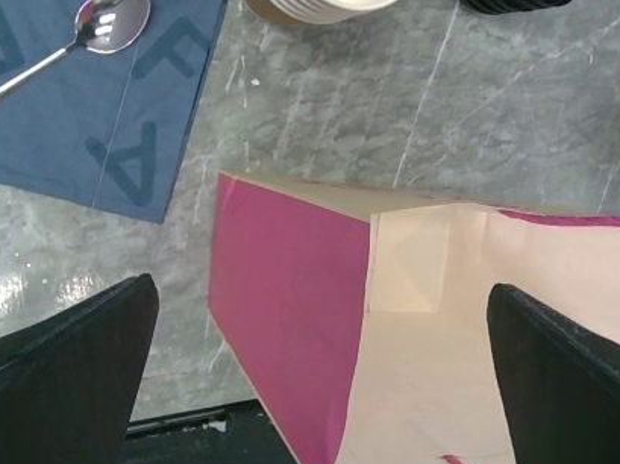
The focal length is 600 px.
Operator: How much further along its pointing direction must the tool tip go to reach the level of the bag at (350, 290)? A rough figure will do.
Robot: 37 millimetres
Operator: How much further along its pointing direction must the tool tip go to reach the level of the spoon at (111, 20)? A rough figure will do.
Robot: 271 millimetres
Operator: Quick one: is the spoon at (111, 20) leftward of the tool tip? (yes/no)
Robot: yes
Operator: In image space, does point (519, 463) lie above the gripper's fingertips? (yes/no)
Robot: no
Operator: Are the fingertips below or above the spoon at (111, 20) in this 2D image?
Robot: below
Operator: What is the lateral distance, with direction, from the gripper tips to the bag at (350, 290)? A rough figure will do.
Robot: 8 millimetres to the right
